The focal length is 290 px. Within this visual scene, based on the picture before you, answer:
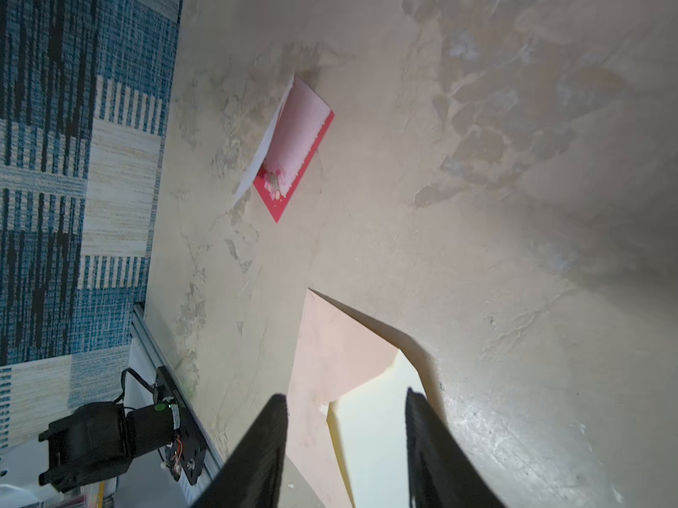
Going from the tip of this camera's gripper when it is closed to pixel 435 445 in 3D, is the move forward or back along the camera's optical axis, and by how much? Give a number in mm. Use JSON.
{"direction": "back", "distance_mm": 25}

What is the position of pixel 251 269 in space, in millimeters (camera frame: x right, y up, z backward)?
(-103, -17, -345)

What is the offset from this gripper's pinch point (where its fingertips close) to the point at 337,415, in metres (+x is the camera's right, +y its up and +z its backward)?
(-0.002, -0.080, -0.153)

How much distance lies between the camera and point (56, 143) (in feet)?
1.690

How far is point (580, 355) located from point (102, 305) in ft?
2.664

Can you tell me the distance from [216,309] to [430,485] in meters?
0.387

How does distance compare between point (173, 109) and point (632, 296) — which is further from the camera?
point (173, 109)

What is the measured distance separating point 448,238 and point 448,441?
135 mm

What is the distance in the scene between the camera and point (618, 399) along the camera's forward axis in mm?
131

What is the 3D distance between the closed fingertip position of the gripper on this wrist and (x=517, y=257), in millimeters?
128

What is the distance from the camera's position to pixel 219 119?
41.0 centimetres

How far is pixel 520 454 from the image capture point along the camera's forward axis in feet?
0.517

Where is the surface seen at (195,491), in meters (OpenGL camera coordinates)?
(-0.210, -0.328, -0.431)

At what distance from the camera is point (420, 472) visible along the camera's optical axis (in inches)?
3.08

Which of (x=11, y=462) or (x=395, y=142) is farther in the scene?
(x=11, y=462)

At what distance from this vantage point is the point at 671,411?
0.120 m

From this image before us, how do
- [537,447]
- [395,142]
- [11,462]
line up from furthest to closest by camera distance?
[11,462] → [395,142] → [537,447]

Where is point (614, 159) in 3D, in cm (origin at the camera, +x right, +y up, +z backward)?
(13.2, 4.2, -13.3)

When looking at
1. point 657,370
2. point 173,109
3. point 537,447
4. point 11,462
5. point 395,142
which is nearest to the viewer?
point 657,370

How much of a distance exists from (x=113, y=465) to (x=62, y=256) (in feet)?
1.306

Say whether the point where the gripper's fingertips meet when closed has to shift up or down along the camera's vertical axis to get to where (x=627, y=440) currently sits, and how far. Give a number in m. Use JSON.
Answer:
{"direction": "down", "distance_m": 0.031}

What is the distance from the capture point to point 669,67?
0.121 metres

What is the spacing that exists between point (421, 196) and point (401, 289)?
0.064 metres

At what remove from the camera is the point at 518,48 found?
160 millimetres

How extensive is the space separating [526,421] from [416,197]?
14.1 cm

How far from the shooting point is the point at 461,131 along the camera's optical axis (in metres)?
0.181

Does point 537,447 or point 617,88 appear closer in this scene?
point 617,88
